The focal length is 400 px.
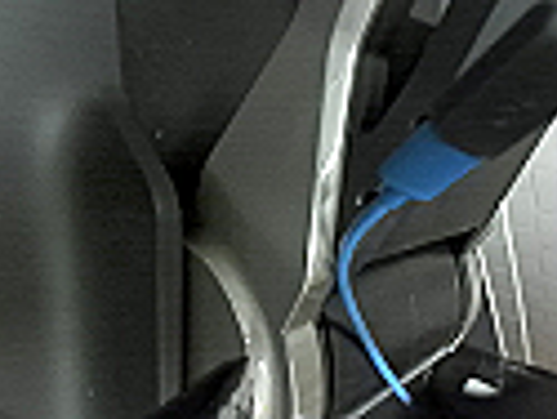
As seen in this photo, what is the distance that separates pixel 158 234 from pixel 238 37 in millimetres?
172

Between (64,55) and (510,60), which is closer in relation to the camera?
(510,60)

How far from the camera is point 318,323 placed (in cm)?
15.2

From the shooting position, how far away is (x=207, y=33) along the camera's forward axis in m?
0.261

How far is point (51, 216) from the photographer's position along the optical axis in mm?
173

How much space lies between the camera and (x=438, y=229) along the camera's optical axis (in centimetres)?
17.9

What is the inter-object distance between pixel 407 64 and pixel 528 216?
115.3cm

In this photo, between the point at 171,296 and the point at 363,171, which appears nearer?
the point at 363,171

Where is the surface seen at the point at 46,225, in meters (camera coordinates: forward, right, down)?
(0.173, -0.097, 0.007)

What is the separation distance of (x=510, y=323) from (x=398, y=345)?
168.9 centimetres

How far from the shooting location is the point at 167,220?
0.531 feet

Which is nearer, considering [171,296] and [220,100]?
[171,296]

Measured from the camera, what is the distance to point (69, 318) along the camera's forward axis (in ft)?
0.583

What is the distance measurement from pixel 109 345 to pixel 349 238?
0.123m

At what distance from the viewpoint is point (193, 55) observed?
0.253 meters

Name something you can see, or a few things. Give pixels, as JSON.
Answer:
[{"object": "blue cable", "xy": [345, 278]}]

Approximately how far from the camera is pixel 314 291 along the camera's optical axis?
0.139 metres

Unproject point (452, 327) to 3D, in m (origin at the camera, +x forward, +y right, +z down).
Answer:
(0.220, 0.099, 0.067)
